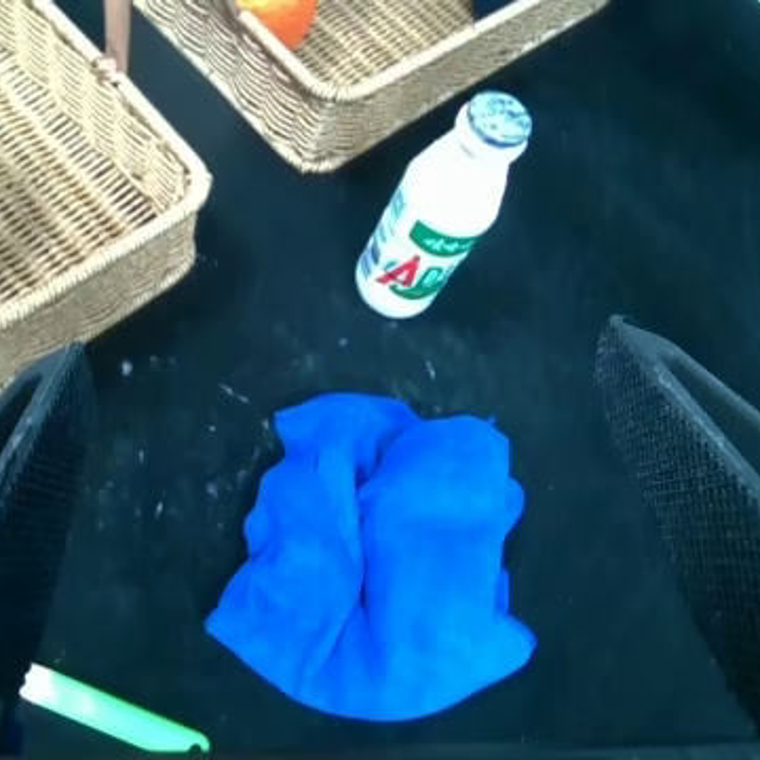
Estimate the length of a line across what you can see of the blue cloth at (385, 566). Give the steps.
True size ≈ 14.1 cm
Edges: (351, 715), (419, 421)
Size in the image = √((419 - 351)² + (715 - 421)²) = 302 px
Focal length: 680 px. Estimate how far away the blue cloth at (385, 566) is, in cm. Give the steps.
Distance = focal length × true size / size in the image = 680 × 14.1 / 302 = 31.7 cm
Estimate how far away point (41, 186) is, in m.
0.400
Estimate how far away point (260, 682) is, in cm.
31.8
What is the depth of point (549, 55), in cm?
56.0
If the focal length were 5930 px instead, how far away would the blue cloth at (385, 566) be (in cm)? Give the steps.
Distance = focal length × true size / size in the image = 5930 × 14.1 / 302 = 276.9 cm
